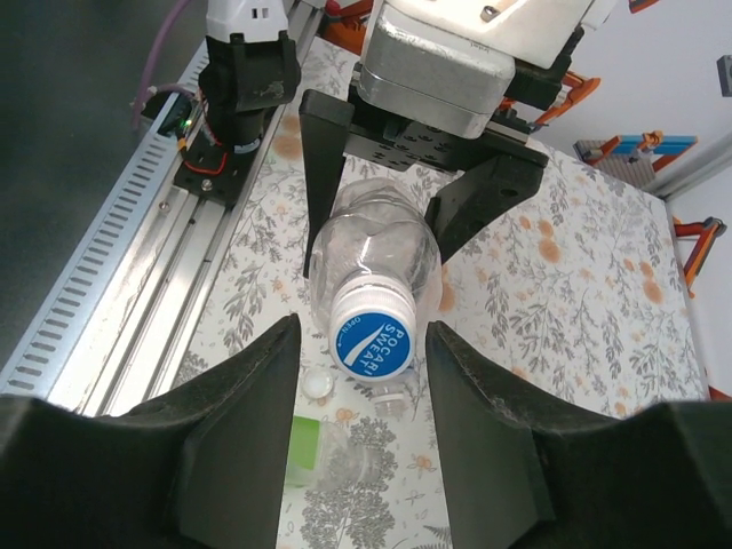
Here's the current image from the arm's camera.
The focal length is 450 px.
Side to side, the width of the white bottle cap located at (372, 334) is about 1.1 in.
